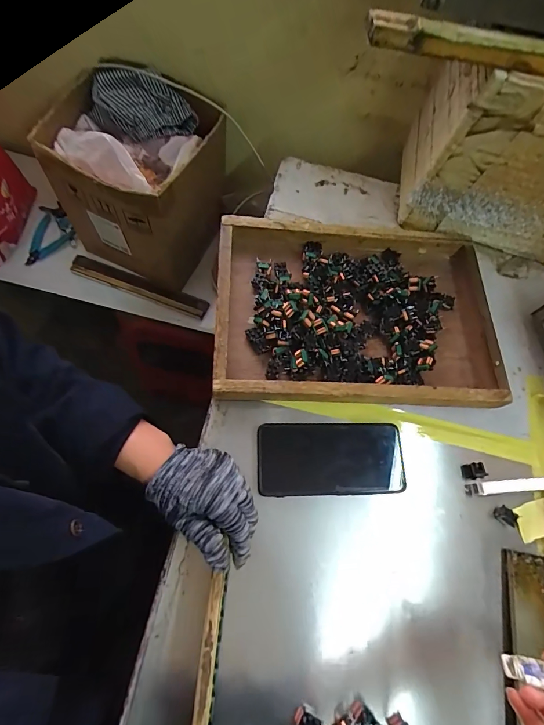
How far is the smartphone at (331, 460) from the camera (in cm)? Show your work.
Opposite edges: (257, 460), (402, 460)
Physical size across the line of sight ≈ 16.0 cm
Apparent size = 402 - 257 = 145 px
Focal length ≈ 370 px
Depth = focal length · physical size / apparent size = 370 · 16.0 / 145 = 40.8 cm
